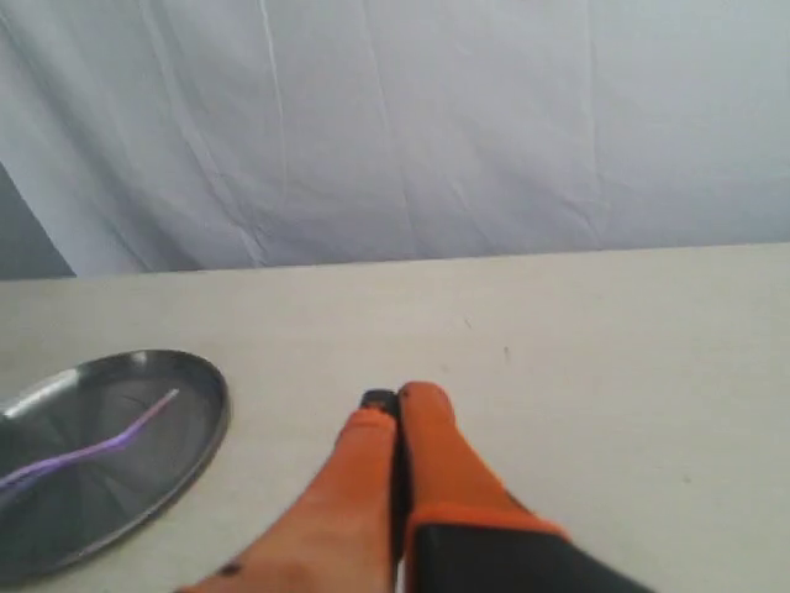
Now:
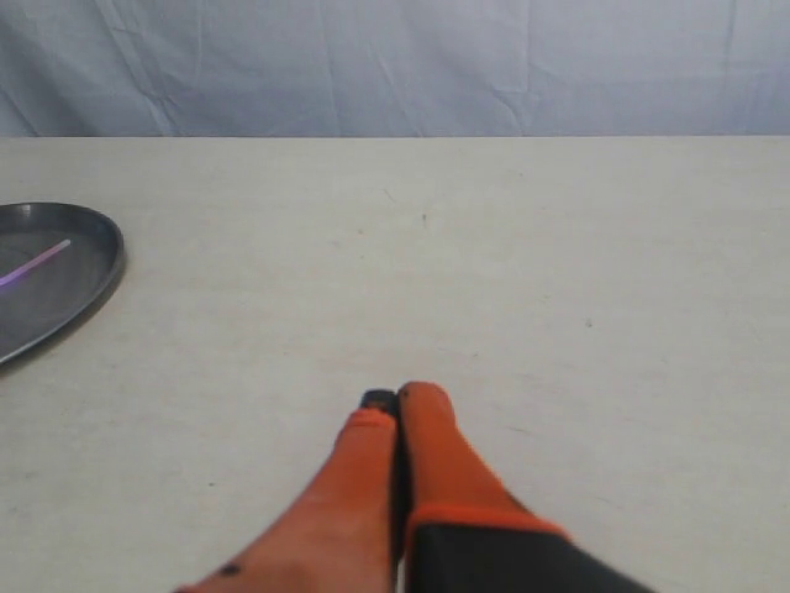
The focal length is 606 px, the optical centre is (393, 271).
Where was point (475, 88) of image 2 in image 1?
[546, 200]
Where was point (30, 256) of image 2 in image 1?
[145, 406]
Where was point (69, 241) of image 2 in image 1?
[177, 390]
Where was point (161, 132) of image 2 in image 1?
[253, 262]
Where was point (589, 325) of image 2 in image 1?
[690, 481]
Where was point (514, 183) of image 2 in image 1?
[594, 307]
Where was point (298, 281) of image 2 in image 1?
hidden
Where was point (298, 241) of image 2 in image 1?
[386, 382]
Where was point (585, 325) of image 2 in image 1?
[686, 481]
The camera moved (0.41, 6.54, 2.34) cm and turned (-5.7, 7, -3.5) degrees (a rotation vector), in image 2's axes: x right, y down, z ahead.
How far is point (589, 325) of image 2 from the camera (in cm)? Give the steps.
Same point in image 1: (690, 481)
Lens distortion: small
Without the rotation = (690, 481) rotated by (5.7, -7, 3.5) degrees = (586, 421)
Disparity in y = 421 - 325 = 96 px
Pixels from centre = 421 - 271 = 150 px
Depth = (focal length * move down - pixels from centre * move ahead) / disparity = (606 * 6.54 - 150 * 2.34) / 96 = (3963.24 - 351) / 96 = 3612.24 / 96 = 37.6 cm
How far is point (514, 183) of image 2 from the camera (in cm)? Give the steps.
Same point in image 1: (594, 307)
Lens distortion: small
Without the rotation = (594, 307) rotated by (5.7, -7, 3.5) degrees = (514, 256)
Disparity in y = 256 - 183 = 73 px
Pixels from centre = 256 - 271 = -15 px
Depth = (focal length * move down - pixels from centre * move ahead) / disparity = (606 * 6.54 - (-15) * 2.34) / 73 = (3963.24 - (-35.1)) / 73 = 3998.34 / 73 = 54.8 cm
